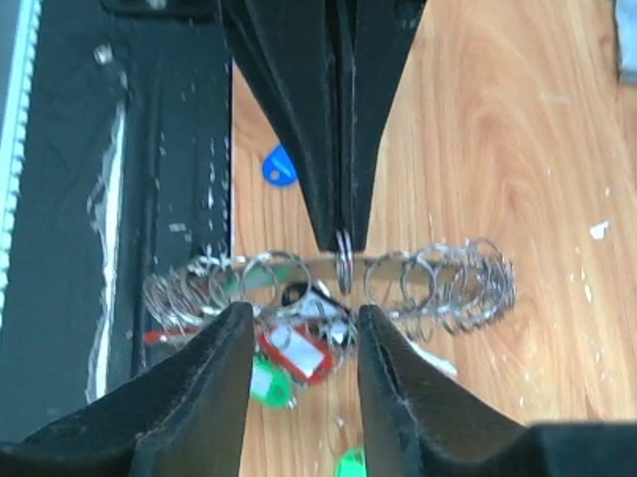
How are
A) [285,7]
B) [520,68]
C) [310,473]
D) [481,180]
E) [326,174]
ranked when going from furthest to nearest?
[520,68], [481,180], [310,473], [326,174], [285,7]

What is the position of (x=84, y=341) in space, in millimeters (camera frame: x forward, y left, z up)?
(324, 123, -54)

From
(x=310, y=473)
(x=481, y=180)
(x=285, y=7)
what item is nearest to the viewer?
(x=285, y=7)

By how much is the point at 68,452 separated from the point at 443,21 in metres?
0.405

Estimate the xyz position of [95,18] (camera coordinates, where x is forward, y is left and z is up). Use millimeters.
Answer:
(384, 139, 137)

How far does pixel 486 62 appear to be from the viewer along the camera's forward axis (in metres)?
0.408

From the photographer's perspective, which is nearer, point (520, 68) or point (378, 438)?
point (378, 438)

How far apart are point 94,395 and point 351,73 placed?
0.241 meters

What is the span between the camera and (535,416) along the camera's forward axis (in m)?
0.337

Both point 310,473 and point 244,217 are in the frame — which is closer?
point 310,473

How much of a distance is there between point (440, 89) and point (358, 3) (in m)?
0.277

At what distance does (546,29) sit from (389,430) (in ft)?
1.345

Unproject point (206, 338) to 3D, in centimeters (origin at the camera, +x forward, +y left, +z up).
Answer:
(11.8, 2.1, -1.9)

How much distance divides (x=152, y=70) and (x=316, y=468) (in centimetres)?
25.2

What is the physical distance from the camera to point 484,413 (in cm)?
8.3

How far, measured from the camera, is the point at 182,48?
0.386 m

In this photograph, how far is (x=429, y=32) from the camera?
41.1 cm

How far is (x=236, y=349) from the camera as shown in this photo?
0.396 ft

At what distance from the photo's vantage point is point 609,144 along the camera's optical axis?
398mm

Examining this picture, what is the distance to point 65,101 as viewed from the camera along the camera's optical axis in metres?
0.364

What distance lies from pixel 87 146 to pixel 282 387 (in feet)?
0.583

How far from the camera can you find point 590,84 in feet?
1.349
